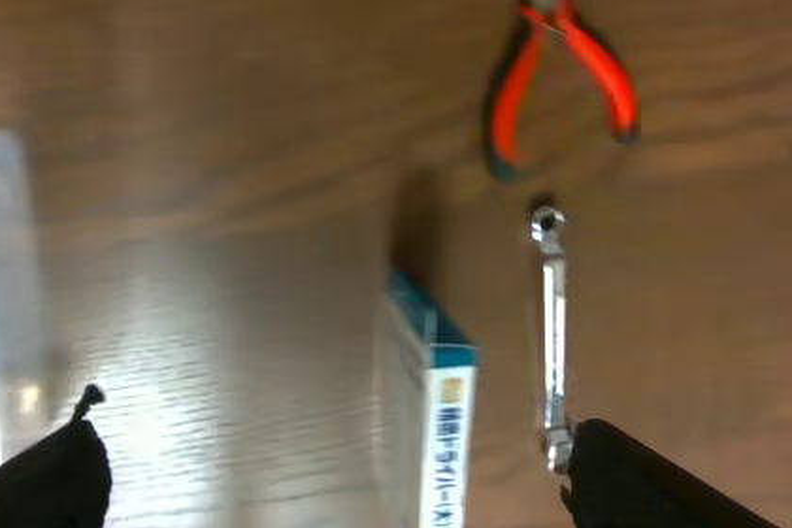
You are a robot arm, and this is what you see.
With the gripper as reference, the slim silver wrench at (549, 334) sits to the right.
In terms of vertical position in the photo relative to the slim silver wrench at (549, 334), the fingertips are further down.
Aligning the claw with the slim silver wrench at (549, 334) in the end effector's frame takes 11.9 cm to the right and 11.5 cm down.
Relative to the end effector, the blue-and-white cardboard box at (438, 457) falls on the right.
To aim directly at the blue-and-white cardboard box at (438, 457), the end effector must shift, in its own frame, down.
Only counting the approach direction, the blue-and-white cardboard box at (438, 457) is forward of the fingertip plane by 13.5 cm.
